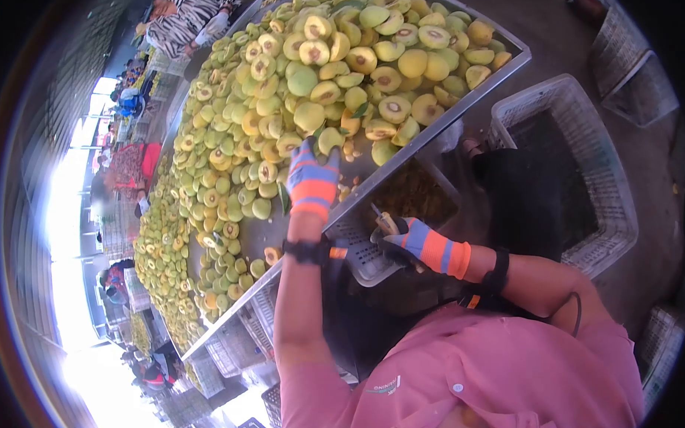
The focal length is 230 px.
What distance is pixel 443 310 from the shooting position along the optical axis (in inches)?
14.46

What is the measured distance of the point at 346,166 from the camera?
0.494m

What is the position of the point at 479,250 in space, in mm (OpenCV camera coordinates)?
(189, 49, 273)

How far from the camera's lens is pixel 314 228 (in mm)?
349

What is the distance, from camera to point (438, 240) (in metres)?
0.305

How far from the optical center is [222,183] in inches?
26.32

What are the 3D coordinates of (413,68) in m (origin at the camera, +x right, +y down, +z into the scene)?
(0.121, -0.261, 0.331)

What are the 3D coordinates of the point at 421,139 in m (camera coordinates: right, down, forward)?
(0.135, -0.131, 0.366)

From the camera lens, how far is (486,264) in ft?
0.866

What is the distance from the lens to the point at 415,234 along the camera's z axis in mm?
321

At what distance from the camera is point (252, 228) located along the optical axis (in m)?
0.666

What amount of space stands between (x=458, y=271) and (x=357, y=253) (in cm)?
43.7

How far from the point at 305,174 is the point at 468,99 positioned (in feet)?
1.038

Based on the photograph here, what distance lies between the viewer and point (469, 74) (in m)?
0.309

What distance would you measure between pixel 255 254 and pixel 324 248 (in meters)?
0.382

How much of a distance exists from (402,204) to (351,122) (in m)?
0.431

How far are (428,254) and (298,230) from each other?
0.195 meters

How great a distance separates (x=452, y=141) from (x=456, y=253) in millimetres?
264
